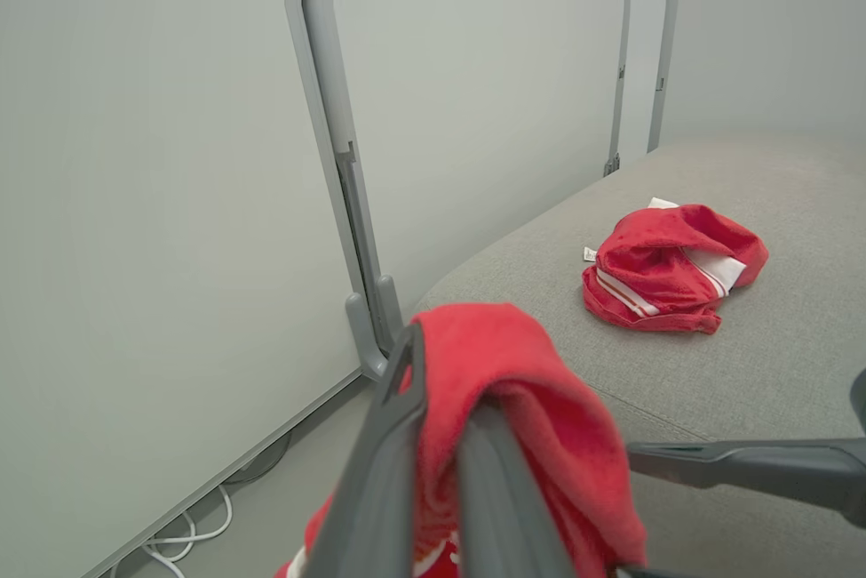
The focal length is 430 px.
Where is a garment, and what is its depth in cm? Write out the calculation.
Pixel: (677, 254)
Opposite edges: (613, 232), (719, 304)
Size in the image = √((719 − 613)² + (304 − 232)²) = 128 px
Actual size ≈ 12.3 cm
Distance = focal length × actual size / size in the image = 430 × 12.3 / 128 = 41.3 cm
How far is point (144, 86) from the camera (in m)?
0.48
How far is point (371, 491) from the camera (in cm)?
6.1
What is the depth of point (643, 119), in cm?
134.2
